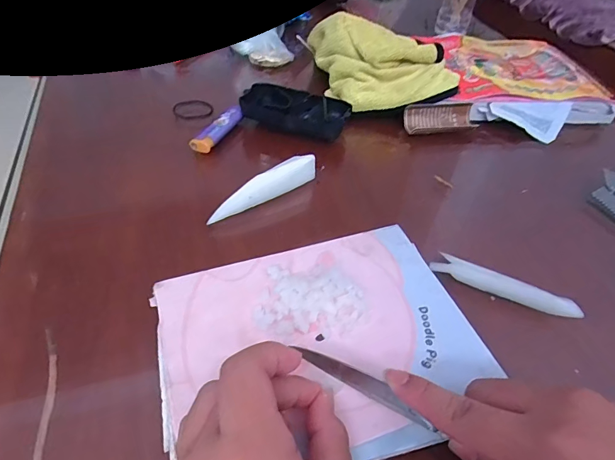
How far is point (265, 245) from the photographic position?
12.77 inches

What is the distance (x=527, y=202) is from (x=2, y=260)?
1.481ft

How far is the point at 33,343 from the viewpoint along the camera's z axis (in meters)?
0.25

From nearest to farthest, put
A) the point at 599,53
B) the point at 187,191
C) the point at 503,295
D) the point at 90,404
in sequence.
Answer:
the point at 90,404 < the point at 503,295 < the point at 187,191 < the point at 599,53

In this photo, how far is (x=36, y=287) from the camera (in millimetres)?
284

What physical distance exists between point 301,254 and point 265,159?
14.4 centimetres

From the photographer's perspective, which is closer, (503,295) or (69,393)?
(69,393)

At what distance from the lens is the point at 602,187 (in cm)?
38.0

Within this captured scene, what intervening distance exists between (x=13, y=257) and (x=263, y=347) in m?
0.24

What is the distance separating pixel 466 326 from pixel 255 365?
159mm

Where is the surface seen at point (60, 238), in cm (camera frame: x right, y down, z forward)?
(-19.2, 0.7, 31.7)

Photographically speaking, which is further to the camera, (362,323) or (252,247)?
(252,247)

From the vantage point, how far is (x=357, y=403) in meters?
0.22

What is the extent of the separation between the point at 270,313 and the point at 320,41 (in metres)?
0.36

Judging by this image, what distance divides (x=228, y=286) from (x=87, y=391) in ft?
0.34

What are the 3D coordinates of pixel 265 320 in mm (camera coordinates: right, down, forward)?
(-27, 58, 254)

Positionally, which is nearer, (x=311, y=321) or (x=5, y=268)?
(x=311, y=321)

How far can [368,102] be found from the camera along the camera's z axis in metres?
0.45

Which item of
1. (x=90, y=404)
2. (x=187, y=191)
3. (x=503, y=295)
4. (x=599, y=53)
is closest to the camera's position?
(x=90, y=404)

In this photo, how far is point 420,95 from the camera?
17.54 inches

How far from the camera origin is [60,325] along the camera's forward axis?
10.39 inches

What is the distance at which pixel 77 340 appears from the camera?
258mm

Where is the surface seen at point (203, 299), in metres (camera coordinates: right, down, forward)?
(-0.068, 0.046, 0.263)
